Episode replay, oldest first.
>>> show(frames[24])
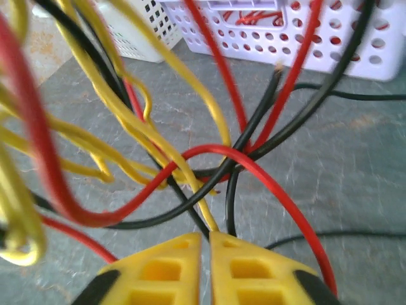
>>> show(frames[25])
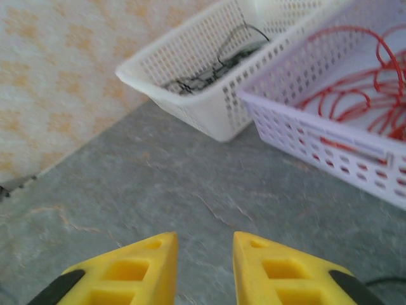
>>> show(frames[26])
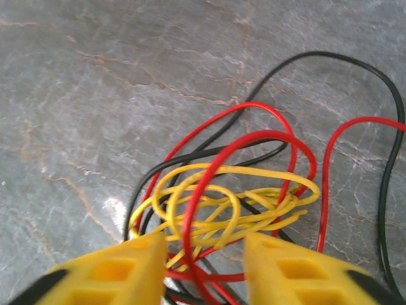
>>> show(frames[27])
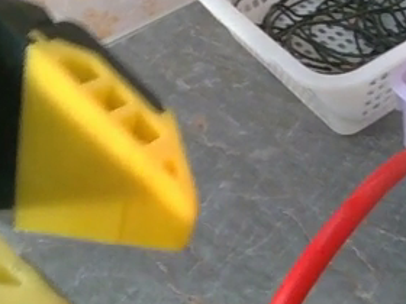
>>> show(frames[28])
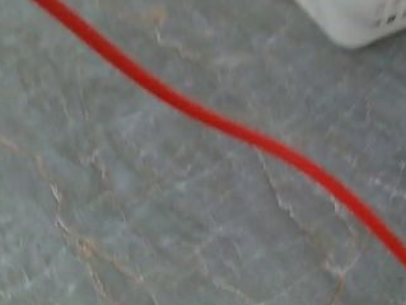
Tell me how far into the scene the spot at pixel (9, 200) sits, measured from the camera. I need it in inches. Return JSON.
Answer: {"estimate_in": 11}
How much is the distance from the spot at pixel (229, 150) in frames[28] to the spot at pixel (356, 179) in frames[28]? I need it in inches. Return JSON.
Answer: {"estimate_in": 3}
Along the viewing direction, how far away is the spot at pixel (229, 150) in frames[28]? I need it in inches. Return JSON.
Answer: {"estimate_in": 11}
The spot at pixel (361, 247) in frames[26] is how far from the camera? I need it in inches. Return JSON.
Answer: {"estimate_in": 5}
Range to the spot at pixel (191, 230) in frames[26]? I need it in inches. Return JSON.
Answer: {"estimate_in": 3}
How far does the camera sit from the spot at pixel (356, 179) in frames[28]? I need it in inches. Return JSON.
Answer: {"estimate_in": 10}
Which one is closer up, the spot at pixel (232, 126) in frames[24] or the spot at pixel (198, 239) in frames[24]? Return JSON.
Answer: {"estimate": "spot at pixel (198, 239) in frames[24]"}
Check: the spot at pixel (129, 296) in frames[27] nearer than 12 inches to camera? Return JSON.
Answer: {"estimate": false}
